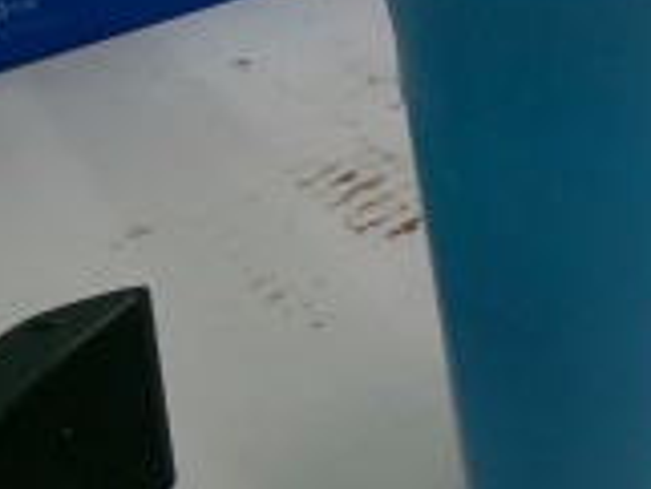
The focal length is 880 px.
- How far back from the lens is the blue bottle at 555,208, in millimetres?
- 109 millimetres.
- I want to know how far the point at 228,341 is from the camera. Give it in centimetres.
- 28.8 centimetres.
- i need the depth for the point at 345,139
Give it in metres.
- 0.381 metres.
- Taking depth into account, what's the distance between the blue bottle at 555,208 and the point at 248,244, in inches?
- 8.9 inches.
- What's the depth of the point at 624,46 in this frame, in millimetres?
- 96 millimetres.
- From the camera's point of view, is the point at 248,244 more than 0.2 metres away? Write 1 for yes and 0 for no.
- 1
